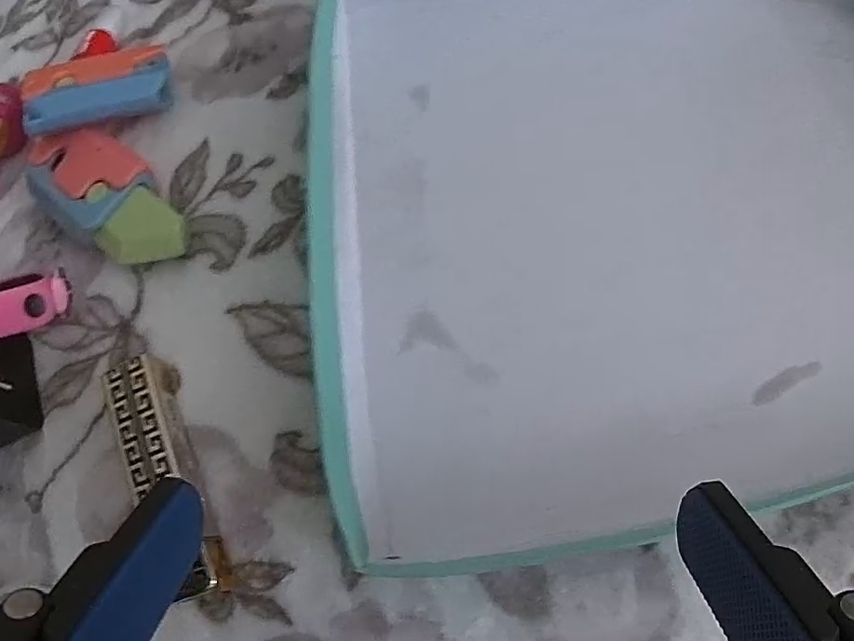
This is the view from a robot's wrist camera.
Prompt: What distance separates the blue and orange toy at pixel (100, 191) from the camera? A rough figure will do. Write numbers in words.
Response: one hundred ninety-two millimetres

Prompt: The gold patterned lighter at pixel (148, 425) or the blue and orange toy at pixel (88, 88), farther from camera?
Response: the blue and orange toy

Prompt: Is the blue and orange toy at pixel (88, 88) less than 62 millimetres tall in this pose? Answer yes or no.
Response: yes

